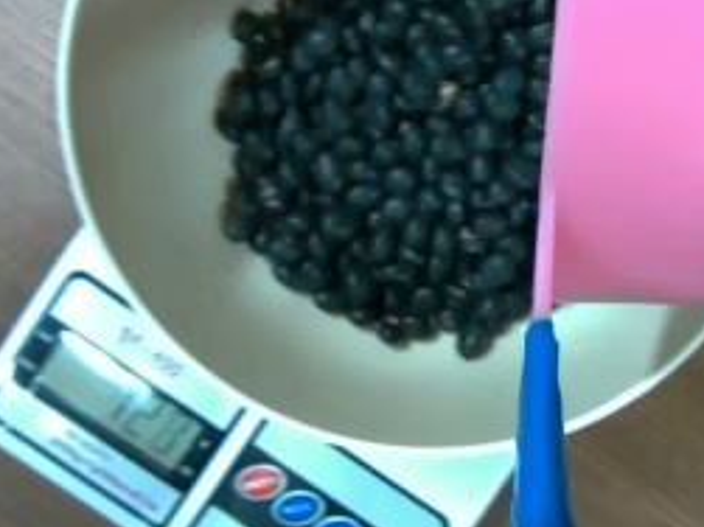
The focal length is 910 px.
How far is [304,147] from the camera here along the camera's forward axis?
0.853 feet

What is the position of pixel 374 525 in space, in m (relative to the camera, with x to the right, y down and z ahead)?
(0.008, 0.082, 0.288)

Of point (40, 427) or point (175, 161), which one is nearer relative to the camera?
point (175, 161)

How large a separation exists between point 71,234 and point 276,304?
9.9cm

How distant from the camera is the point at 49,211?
32.8 cm

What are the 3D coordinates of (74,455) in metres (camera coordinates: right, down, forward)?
(-0.084, 0.060, 0.306)

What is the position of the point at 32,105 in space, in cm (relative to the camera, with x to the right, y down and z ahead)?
(-10.3, -5.2, 33.0)

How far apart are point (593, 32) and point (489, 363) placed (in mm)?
166

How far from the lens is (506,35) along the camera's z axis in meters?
0.252

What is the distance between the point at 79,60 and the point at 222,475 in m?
0.136

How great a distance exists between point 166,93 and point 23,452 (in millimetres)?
129

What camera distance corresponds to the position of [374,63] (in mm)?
257

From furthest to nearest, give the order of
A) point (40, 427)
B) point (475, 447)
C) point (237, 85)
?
point (40, 427), point (237, 85), point (475, 447)

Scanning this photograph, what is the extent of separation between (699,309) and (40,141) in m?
0.226

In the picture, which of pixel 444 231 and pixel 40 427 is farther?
pixel 40 427

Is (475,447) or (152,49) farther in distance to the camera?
(152,49)

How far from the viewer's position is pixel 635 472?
0.298m

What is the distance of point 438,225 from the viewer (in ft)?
0.832

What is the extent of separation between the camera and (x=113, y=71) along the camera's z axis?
0.233 m

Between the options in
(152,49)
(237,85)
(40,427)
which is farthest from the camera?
(40,427)

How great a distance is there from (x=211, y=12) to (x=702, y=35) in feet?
0.600

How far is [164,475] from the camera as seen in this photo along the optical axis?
0.301m

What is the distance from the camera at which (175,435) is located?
0.985ft
